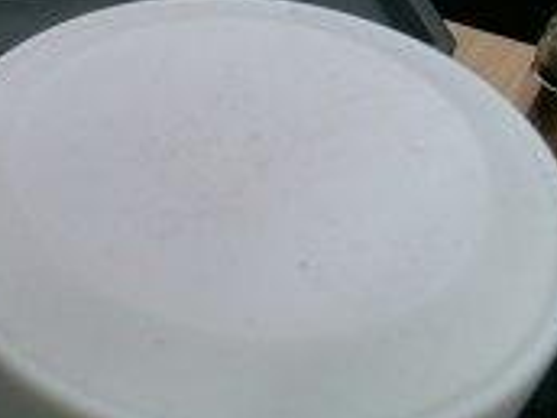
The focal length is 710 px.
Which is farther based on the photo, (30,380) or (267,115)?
(267,115)

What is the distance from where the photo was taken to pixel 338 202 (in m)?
0.065

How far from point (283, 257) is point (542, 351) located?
0.021 m

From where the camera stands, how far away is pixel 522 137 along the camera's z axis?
0.075 m

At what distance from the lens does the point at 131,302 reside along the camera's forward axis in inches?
2.12

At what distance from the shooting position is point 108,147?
0.064m

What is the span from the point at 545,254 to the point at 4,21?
35.8cm

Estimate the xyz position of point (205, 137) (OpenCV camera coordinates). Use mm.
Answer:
(-7, -7, 67)

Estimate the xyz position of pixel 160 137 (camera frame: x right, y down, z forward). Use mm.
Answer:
(-11, -7, 66)

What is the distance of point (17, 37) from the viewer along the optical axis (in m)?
0.353

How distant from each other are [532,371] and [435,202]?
1.6 centimetres

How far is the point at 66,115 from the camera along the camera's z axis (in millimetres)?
66

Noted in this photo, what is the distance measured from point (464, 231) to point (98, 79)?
37 mm

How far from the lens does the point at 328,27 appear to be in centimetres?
8.2

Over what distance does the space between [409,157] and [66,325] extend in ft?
0.119

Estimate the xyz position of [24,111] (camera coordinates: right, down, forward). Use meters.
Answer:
(-0.025, -0.010, 0.065)

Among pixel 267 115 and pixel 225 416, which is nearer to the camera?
pixel 225 416

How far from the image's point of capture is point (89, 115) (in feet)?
0.218

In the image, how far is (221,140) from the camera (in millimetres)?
67
